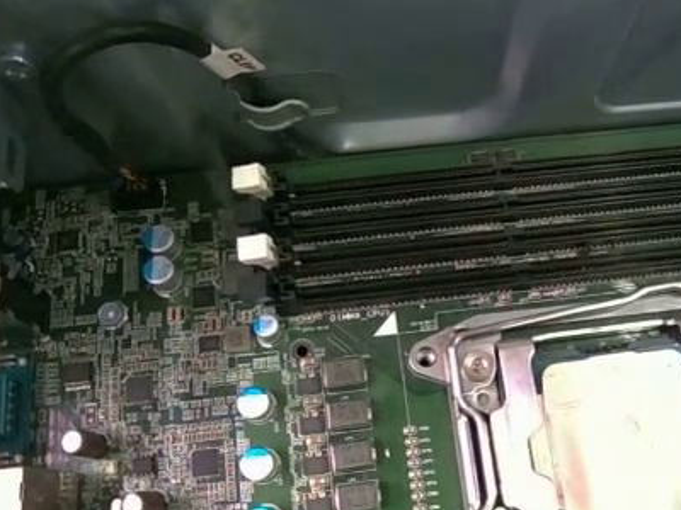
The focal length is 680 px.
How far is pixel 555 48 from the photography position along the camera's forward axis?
6.55 inches

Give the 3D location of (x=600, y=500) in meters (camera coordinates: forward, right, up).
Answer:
(0.154, 0.062, -0.059)

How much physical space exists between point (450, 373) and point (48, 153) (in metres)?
0.118

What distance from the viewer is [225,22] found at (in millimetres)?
152

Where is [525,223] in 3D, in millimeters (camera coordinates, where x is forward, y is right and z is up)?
(187, 52, 9)

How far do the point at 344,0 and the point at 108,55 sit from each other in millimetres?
52

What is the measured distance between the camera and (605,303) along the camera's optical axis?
6.91 inches

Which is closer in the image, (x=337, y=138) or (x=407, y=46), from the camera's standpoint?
(x=407, y=46)

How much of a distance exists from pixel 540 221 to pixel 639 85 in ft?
0.151

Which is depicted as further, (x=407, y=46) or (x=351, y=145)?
(x=351, y=145)

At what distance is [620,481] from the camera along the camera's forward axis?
155mm

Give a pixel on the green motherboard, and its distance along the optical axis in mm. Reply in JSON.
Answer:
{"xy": [184, 388], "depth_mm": 178}

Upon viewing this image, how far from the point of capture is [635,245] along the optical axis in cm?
18.3

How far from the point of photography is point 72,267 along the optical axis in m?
0.192

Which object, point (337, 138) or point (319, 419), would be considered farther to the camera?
point (337, 138)

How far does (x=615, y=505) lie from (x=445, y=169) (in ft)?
0.330

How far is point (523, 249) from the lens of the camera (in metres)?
0.184

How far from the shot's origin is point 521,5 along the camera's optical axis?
0.498 ft

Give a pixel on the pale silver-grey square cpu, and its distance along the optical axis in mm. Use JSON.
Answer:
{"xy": [632, 444], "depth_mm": 158}
